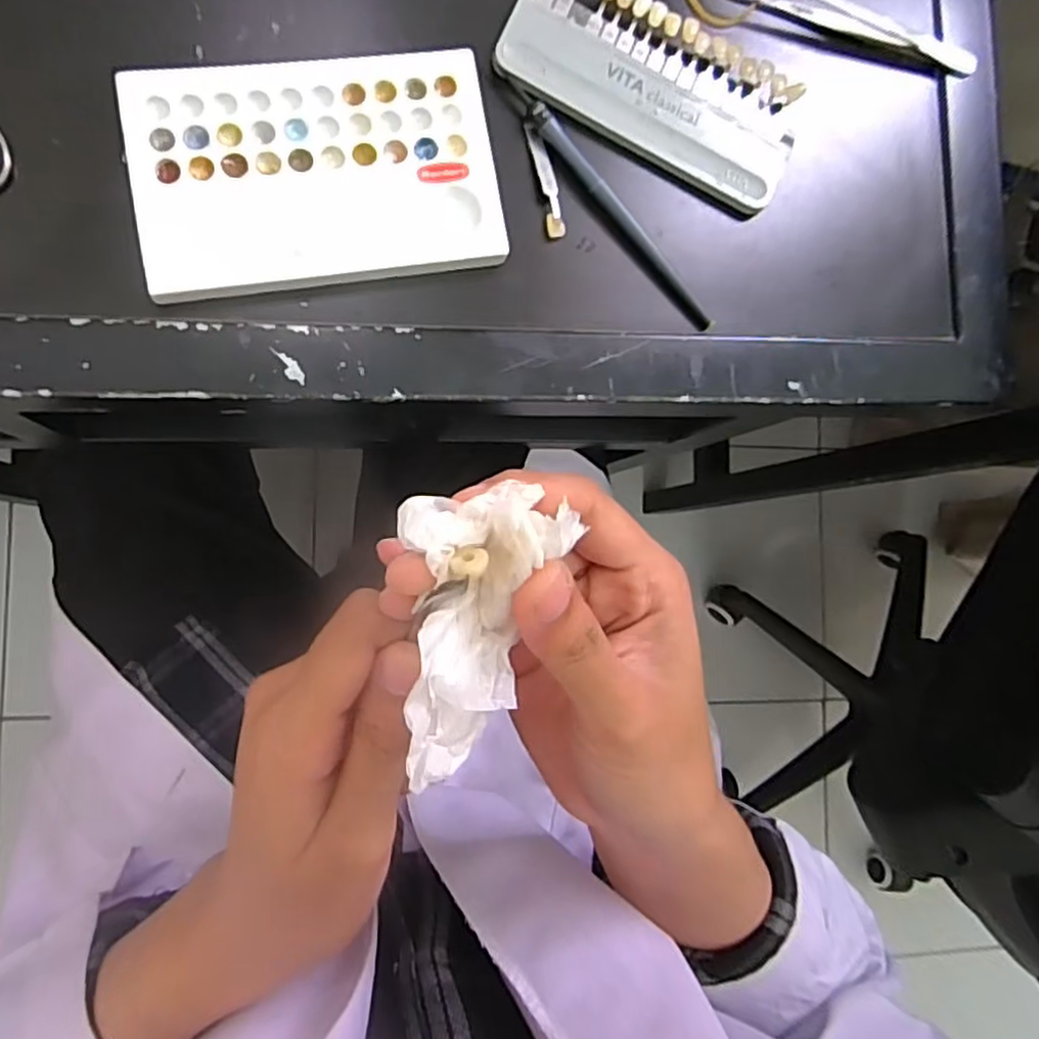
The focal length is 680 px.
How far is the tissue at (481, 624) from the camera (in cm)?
16.5
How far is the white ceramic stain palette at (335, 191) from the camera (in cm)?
29.4
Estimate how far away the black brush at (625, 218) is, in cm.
31.5
